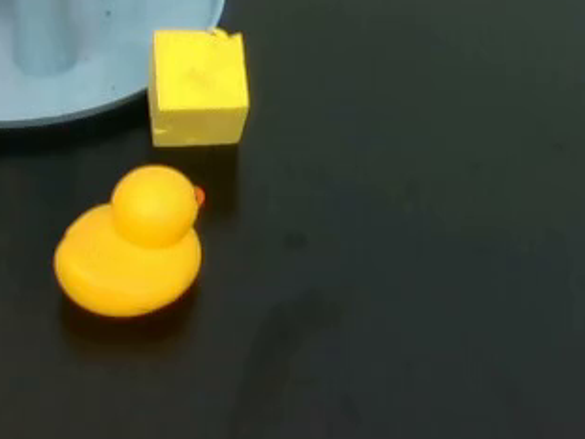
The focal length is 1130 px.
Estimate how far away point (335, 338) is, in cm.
35.4
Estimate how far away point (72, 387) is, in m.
0.32
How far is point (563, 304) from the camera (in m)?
0.38
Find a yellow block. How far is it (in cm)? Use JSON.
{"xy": [200, 85], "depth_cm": 38.6}
